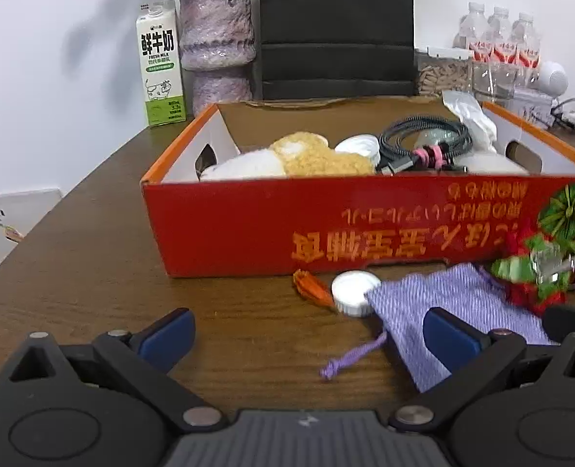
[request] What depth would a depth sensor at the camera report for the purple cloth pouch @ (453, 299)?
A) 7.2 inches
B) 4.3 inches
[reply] A
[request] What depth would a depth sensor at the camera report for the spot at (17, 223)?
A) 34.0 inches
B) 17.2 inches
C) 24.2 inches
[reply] A
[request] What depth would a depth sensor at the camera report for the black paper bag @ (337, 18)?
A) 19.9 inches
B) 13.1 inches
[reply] A
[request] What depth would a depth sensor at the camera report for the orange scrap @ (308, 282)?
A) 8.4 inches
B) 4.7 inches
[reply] A
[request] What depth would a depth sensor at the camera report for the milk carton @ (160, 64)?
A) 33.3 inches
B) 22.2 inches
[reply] B
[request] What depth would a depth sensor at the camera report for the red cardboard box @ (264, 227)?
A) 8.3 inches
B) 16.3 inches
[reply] A
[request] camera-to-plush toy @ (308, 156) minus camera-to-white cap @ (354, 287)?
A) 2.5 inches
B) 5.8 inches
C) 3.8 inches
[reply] A
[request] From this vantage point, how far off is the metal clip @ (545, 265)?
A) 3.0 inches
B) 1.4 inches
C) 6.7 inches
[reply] C
